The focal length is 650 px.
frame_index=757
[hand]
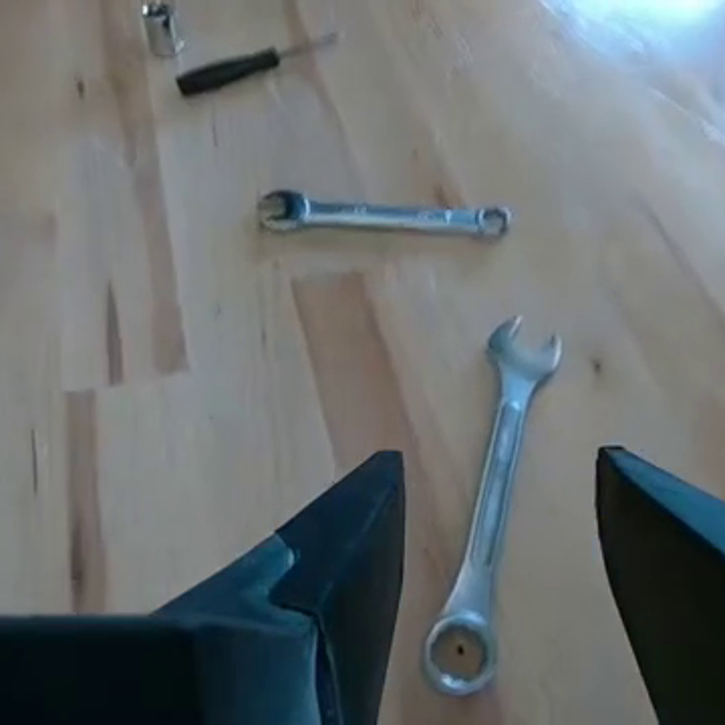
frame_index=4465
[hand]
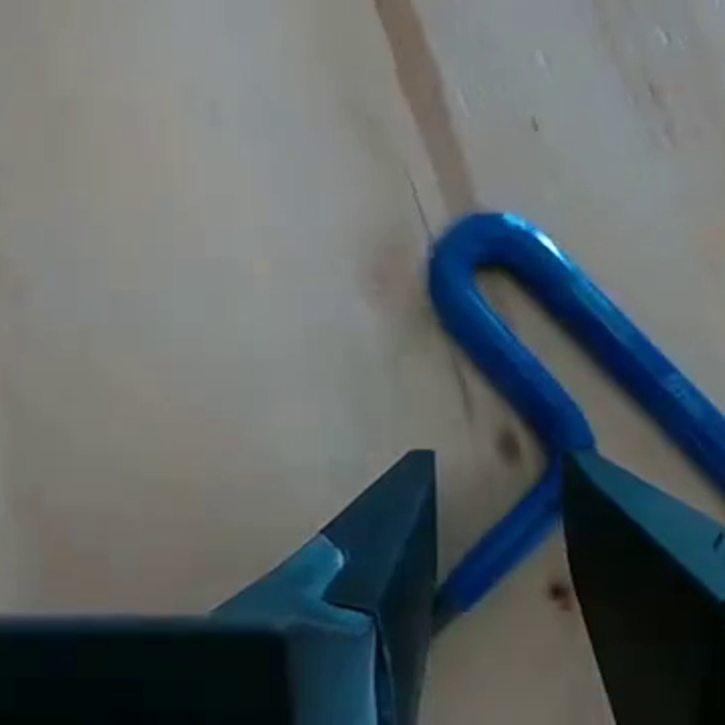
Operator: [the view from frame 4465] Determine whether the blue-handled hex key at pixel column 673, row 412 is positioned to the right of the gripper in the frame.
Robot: Yes.
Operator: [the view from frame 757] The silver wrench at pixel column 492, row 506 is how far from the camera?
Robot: Roughly 22 cm.
